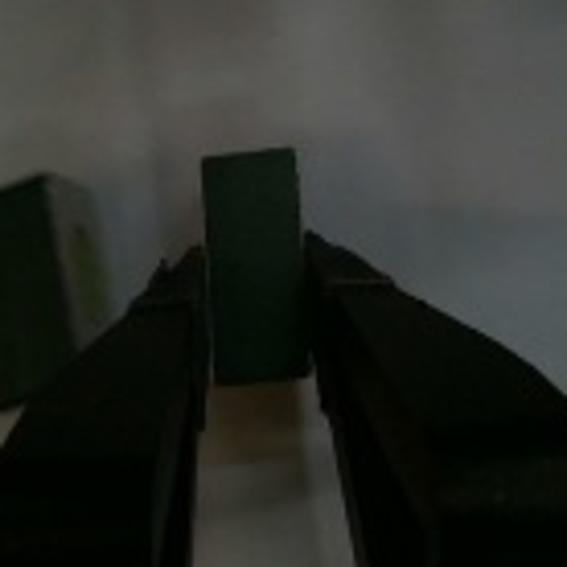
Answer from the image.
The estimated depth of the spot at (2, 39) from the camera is 6.7 inches.
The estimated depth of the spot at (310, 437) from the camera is 6.7 inches.
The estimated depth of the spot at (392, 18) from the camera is 6.7 inches.
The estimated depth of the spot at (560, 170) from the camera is 6.7 inches.
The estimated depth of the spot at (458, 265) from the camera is 6.7 inches.
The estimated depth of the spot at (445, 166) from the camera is 6.7 inches.
